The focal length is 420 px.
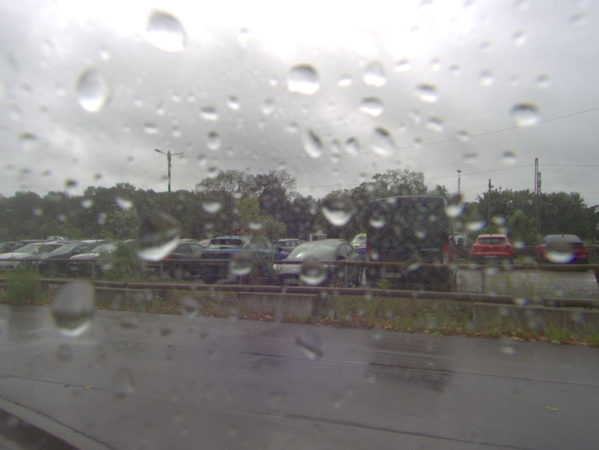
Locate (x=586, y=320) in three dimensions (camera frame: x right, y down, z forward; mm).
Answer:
(3793, 1217, 5660)

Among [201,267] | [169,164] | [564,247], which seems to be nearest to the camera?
[201,267]

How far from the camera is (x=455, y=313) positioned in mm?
7206

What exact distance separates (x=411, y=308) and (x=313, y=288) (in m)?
2.27

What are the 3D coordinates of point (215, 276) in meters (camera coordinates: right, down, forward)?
(-2.58, 1.52, 12.55)

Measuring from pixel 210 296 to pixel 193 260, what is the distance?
3.00m

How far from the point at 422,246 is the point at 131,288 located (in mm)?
6771

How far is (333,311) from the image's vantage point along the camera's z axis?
711 centimetres

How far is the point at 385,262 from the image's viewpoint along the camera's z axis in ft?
30.9

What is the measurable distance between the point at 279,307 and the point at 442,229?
4503 mm

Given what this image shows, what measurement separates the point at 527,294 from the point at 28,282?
10.7m

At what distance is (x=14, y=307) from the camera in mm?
9555

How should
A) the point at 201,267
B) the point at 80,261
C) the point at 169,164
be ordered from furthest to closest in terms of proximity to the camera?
the point at 169,164 > the point at 80,261 > the point at 201,267

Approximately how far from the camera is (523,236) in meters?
34.0

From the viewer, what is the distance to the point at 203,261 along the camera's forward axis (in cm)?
1178

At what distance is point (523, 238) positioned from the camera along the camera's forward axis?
111ft

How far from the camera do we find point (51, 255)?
16259 mm

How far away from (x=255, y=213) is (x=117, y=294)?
3.93m

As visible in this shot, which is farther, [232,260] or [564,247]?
[564,247]

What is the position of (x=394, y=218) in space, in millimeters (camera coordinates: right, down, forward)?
(2269, -141, 10139)

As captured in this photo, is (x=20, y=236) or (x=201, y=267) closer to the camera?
(x=201, y=267)

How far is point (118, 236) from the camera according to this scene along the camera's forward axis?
12.6 meters

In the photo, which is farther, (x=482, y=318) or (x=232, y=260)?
(x=232, y=260)
